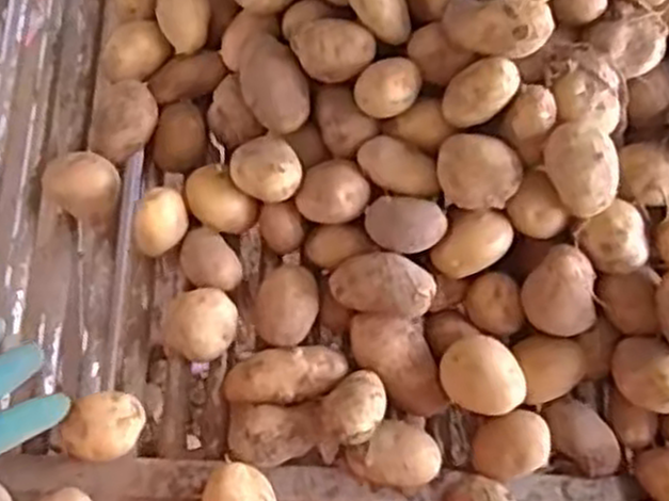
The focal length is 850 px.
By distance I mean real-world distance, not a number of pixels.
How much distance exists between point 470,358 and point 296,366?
11.3cm

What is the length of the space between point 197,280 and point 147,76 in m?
0.164

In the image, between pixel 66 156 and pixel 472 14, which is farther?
pixel 66 156

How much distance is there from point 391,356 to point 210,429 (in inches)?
5.40

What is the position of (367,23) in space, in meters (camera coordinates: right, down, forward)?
(0.022, -0.151, 0.565)

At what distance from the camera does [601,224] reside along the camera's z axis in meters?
0.543

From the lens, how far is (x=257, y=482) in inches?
21.26

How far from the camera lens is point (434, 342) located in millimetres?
584

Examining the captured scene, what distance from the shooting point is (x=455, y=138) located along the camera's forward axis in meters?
0.553

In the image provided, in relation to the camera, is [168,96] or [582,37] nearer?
[582,37]

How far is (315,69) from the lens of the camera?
22.80 inches

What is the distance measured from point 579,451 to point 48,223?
40.6 cm

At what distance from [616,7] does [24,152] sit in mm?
434

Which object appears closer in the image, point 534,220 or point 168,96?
point 534,220

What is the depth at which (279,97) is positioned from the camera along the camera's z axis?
581 millimetres

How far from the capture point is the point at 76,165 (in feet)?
1.949

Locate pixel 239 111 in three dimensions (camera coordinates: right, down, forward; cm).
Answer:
(-7.0, -10.3, 62.4)

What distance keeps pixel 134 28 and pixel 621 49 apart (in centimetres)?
34.3

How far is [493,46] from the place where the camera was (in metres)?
0.540

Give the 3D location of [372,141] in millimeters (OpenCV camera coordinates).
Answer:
(26, -74, 573)

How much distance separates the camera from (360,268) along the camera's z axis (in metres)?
0.560
